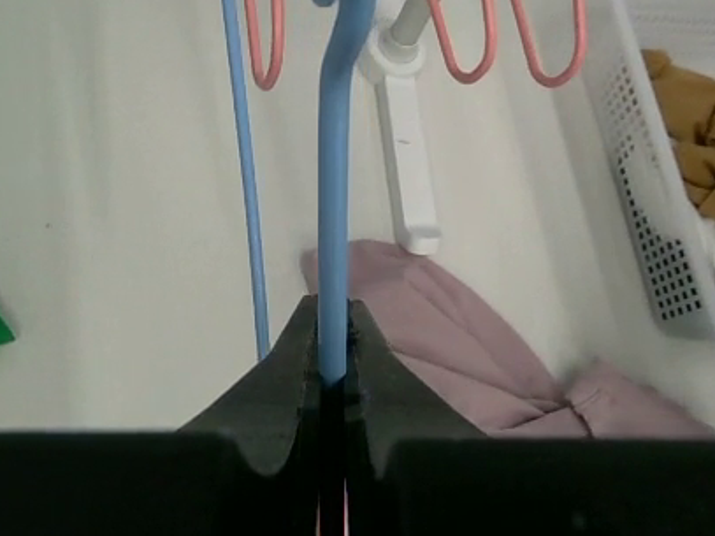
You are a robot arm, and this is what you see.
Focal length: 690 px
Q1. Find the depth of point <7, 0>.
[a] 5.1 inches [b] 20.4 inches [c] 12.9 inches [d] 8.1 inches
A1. [b]

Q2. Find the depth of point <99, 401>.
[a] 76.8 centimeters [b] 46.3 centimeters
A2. [b]

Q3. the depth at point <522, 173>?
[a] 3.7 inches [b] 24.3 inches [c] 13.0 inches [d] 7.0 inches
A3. [b]

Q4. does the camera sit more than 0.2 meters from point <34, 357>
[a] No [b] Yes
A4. [b]

